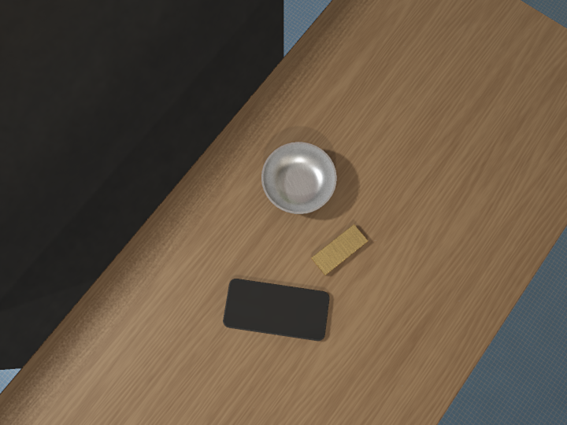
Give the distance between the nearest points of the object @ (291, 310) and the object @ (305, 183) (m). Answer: 0.109 metres.
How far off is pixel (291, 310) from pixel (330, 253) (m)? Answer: 0.103 metres.
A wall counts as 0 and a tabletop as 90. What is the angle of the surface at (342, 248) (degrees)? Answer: 90 degrees.
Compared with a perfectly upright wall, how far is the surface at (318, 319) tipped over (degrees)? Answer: 90 degrees.
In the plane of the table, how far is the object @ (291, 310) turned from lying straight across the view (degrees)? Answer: 8 degrees.
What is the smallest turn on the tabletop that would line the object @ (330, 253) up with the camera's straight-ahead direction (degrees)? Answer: 52 degrees.
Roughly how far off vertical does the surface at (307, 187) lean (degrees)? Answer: 90 degrees.
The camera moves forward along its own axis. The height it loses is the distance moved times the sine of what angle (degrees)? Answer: 76 degrees.
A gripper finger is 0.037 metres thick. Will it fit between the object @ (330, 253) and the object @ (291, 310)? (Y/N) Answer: N.
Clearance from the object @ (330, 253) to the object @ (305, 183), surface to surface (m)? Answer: 0.052 metres.
